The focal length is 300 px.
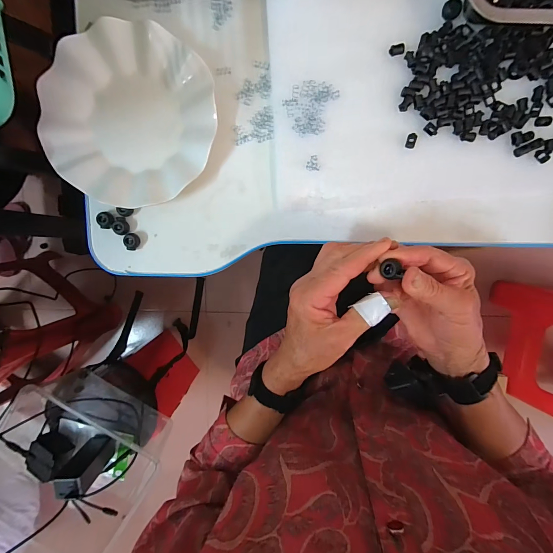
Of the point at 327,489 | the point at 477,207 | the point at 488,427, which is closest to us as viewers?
the point at 327,489

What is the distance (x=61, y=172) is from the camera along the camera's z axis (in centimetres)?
32.4

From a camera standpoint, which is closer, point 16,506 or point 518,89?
point 518,89

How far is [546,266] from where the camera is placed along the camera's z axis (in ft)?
3.384

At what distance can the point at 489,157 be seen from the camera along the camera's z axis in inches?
12.97

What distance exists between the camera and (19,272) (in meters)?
1.034

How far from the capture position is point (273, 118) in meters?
0.330

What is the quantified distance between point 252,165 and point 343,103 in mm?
116

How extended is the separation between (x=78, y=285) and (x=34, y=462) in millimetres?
611

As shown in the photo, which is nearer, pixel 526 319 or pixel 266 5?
pixel 266 5

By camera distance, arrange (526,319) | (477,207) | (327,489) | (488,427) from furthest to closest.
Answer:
1. (526,319)
2. (477,207)
3. (488,427)
4. (327,489)

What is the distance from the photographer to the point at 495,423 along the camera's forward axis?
30.7 centimetres

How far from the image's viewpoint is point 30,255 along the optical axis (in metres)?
1.023

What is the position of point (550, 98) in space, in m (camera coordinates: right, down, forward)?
(0.290, -0.188, 0.317)

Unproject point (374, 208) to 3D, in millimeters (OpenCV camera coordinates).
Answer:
(112, -78, 342)

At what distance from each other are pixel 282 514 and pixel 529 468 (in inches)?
10.14

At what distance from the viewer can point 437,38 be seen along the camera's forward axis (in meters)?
0.308

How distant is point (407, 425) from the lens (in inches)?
12.05

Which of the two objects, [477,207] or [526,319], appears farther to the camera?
[526,319]

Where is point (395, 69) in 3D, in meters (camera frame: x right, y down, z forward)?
(0.125, -0.219, 0.315)

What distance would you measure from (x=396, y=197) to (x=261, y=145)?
16.5 cm

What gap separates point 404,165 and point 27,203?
121.6 cm

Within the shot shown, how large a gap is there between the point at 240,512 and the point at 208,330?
33.24 inches
